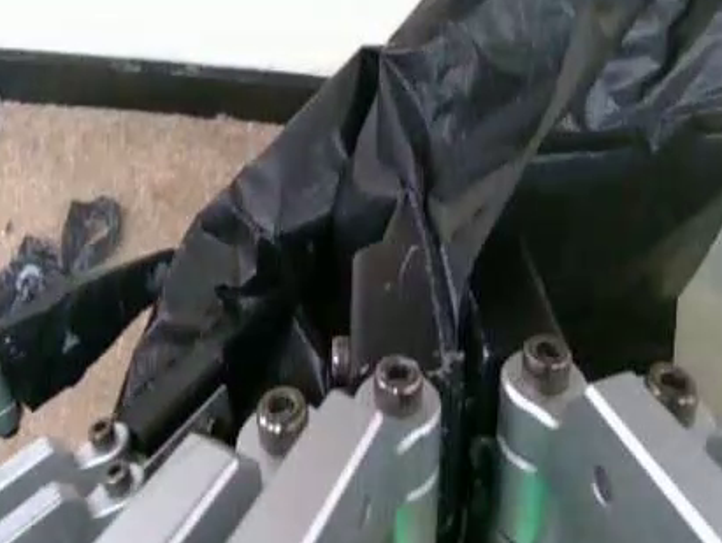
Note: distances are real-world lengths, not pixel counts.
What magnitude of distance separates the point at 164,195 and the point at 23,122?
7.95 inches

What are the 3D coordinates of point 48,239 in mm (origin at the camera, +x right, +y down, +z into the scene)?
(-302, -23, 548)

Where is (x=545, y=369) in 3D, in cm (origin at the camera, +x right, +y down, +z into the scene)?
(2.9, 1.1, 9.0)

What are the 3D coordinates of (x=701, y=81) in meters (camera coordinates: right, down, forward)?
(0.071, -0.030, 0.116)

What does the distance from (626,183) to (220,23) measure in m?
0.437

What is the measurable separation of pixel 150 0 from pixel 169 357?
39.6 cm

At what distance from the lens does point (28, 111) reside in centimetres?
61.6

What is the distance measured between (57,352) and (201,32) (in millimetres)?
370

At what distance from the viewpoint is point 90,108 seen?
602 millimetres

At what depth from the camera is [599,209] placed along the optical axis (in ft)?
0.408

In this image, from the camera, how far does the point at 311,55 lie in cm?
49.4

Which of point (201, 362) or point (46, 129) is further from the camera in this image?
point (46, 129)

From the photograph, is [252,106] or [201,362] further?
[252,106]

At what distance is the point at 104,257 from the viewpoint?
0.532 m

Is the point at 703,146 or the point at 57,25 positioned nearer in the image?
the point at 703,146

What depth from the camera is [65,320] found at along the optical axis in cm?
18.6

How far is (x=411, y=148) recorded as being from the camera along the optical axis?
122 mm

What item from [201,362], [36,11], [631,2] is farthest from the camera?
[36,11]

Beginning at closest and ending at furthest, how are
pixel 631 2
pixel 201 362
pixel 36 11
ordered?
1. pixel 631 2
2. pixel 201 362
3. pixel 36 11

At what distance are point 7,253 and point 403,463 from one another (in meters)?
0.582

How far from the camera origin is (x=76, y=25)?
1.757 feet

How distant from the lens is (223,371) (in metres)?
0.156
